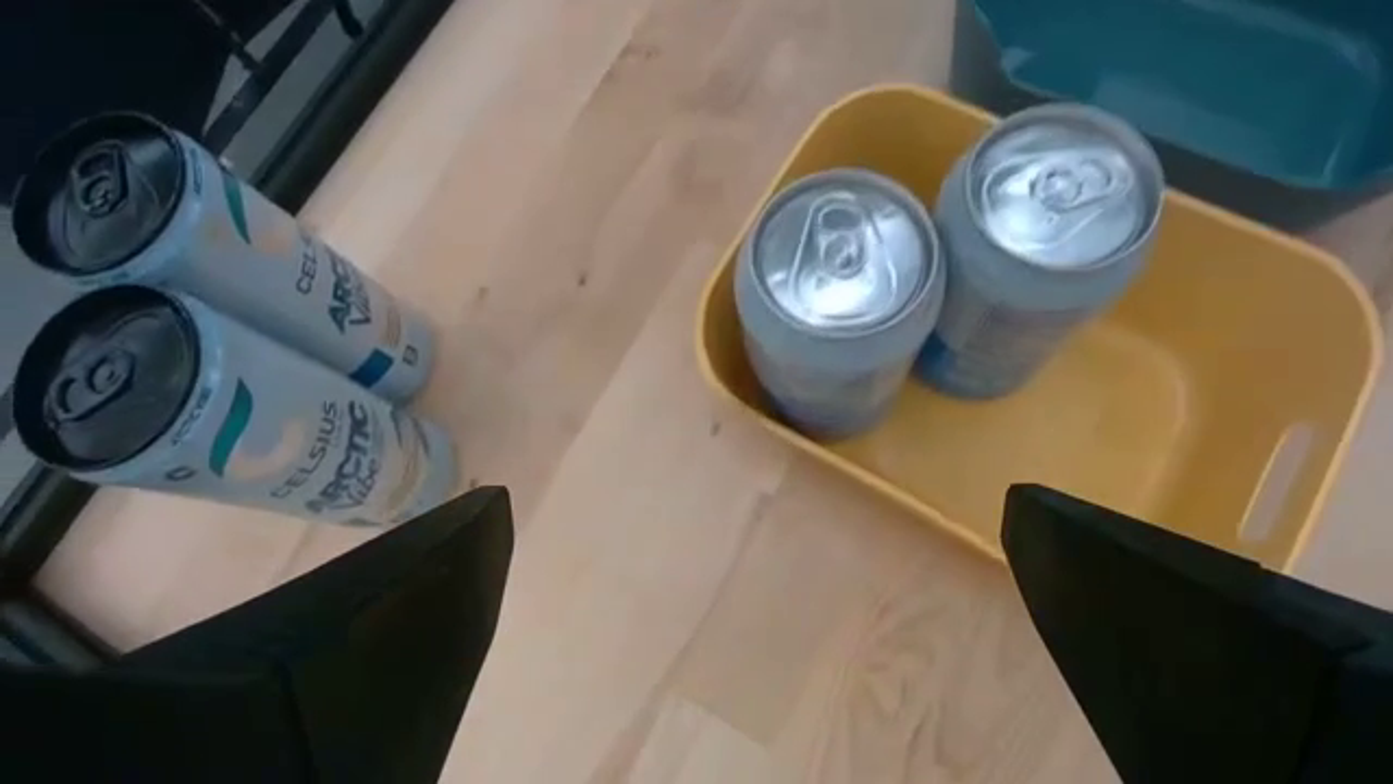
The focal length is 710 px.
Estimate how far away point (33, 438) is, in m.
0.186
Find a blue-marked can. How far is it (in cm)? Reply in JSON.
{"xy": [170, 403], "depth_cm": 18.6}
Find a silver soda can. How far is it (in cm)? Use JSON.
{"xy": [839, 273], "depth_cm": 20.5}
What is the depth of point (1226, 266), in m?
0.252
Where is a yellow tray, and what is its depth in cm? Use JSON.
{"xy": [1182, 421], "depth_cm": 30.1}
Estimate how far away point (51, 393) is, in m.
0.190
